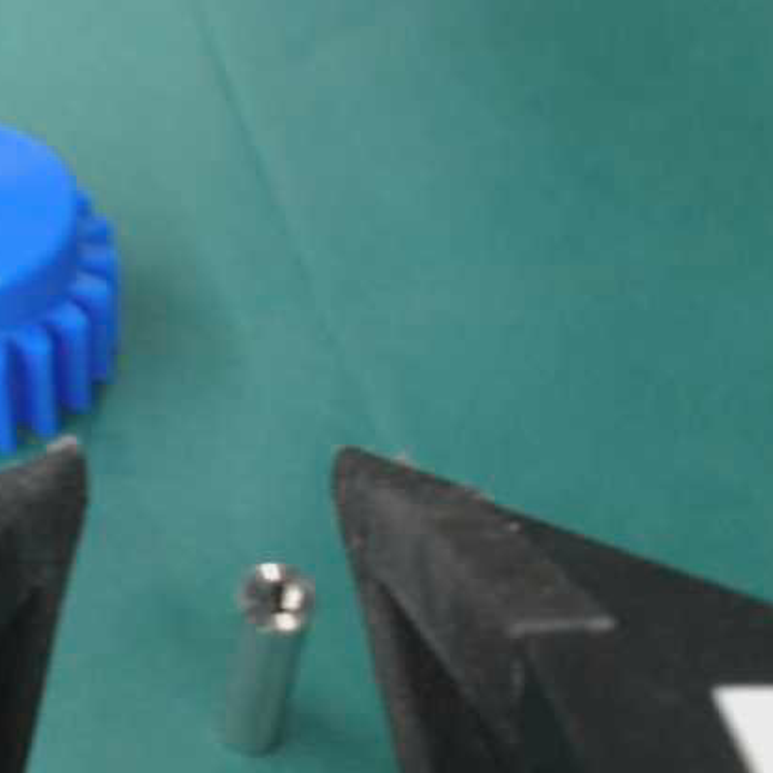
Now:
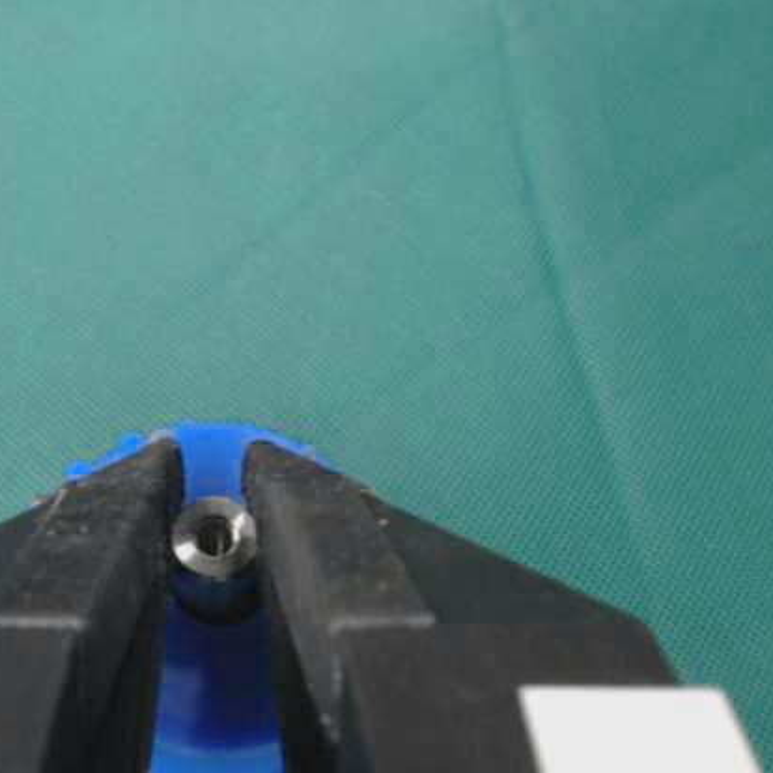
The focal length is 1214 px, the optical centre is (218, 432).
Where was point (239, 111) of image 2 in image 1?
out of view
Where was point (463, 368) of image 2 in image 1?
[158, 149]
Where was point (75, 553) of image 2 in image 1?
on the gripper
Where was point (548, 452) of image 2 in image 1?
[225, 194]
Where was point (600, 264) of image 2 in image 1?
[262, 77]
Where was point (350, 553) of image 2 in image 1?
on the gripper
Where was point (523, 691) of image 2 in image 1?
on the gripper
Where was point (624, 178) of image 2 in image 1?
[279, 23]
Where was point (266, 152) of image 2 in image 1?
out of view
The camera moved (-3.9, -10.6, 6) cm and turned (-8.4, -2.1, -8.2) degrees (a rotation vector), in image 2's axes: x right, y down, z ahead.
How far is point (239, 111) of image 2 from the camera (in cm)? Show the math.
Same point in image 1: out of view, so can't triangulate
Estimated depth: about 26.1 cm
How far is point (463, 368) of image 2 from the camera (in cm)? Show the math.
Same point in image 1: (158, 149)
Lens distortion: small
Without the rotation = (158, 149) rotated by (8.4, 2.1, 8.2) degrees = (257, -49)
Shift in y = -49 - 368 = -417 px
Pixels from centre = -49 - 432 = -481 px
Depth = (focal length * move down - pixels from centre * move ahead) / shift = (1214 * (-10.6) - (-481) * 6) / (-417) = (-12868.4 - (-2886)) / (-417) = -9982.4 / (-417) = 23.9 cm
